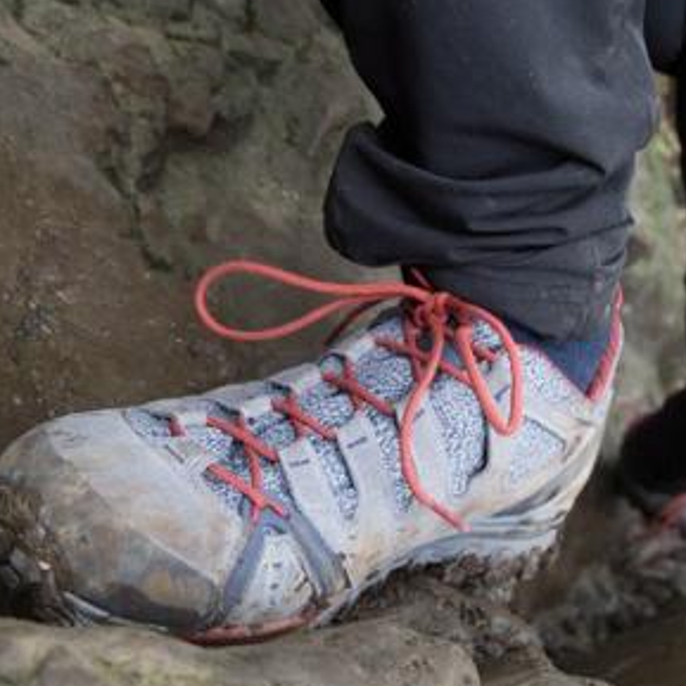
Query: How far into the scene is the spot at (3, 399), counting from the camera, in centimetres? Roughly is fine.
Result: About 75 cm from the camera.
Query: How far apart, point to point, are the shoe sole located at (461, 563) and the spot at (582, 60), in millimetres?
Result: The distance is about 236 mm.
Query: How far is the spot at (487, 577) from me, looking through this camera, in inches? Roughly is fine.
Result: Approximately 31 in.
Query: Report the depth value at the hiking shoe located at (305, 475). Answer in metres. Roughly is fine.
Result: That's 0.68 m.
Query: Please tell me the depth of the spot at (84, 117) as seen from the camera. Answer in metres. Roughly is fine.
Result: Estimated at 0.85 m.
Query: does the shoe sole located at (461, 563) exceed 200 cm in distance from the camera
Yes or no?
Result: No
